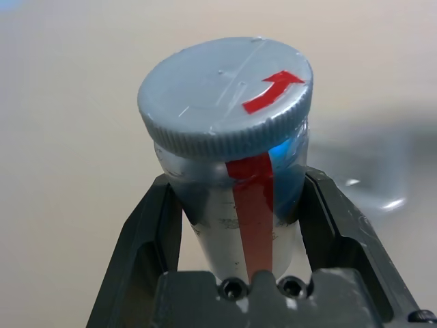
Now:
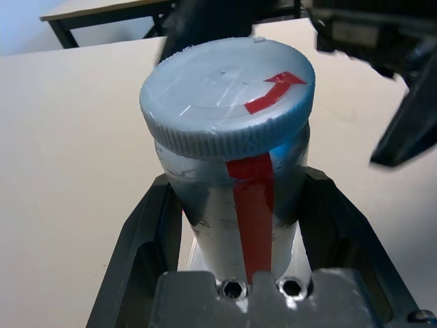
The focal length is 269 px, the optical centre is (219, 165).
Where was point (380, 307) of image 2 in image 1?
on the gripper
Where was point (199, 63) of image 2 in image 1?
moved
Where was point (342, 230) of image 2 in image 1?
on the gripper
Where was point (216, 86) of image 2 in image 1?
moved
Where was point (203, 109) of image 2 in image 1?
moved
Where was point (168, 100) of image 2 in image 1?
moved
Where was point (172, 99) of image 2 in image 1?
moved
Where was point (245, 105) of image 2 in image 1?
moved
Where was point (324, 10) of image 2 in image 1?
out of view
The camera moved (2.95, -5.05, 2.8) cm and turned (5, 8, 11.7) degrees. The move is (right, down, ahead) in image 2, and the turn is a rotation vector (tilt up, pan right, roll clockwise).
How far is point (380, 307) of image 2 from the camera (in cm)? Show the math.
In image 1: it moves with the camera, so can't triangulate
Estimated depth ≈ 6.9 cm
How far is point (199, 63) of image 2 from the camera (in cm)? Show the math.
In image 1: it moved, so can't triangulate
Estimated depth ≈ 9.8 cm
